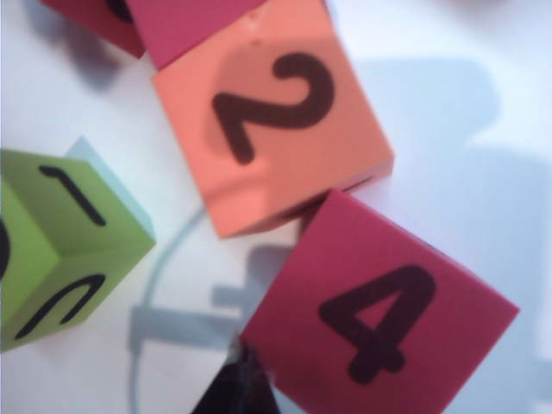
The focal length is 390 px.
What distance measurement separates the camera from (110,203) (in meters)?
0.16

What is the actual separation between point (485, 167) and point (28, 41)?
0.20m

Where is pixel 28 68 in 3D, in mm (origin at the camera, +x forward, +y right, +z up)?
(184, -118, 64)

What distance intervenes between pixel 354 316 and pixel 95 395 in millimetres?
139

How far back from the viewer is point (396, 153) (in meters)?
0.14

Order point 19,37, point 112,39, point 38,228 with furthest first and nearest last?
point 19,37 → point 112,39 → point 38,228

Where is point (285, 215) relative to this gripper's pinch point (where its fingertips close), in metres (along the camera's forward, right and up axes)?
(0.020, 0.010, 0.034)

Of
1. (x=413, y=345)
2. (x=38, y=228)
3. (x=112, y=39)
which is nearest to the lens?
(x=413, y=345)

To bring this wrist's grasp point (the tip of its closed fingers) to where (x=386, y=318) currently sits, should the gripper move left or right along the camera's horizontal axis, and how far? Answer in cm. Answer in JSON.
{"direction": "right", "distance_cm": 3.4}

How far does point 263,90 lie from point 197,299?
96 mm

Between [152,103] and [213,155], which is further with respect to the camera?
[152,103]

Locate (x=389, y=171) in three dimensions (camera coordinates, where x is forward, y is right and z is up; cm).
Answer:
(12.4, 3.4, 1.1)

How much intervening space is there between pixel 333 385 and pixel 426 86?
0.10 m

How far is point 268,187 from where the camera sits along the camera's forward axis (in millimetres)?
102

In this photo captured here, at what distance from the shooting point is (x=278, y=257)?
153 mm

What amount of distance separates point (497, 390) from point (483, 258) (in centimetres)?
4.5

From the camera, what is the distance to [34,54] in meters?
0.18

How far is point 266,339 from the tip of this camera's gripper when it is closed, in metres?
0.009

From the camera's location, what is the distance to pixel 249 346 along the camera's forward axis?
0.341ft

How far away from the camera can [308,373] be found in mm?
99

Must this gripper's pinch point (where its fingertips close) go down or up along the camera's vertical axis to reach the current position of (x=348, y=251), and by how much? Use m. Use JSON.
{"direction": "up", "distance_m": 0.026}

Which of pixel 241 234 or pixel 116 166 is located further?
pixel 116 166

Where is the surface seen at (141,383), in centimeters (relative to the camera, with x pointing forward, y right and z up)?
(16.9, -6.0, -7.6)

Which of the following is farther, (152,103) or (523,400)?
(152,103)

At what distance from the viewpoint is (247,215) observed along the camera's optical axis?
10.3cm

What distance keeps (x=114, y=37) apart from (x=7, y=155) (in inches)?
2.37

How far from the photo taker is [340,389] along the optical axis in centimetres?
9.7
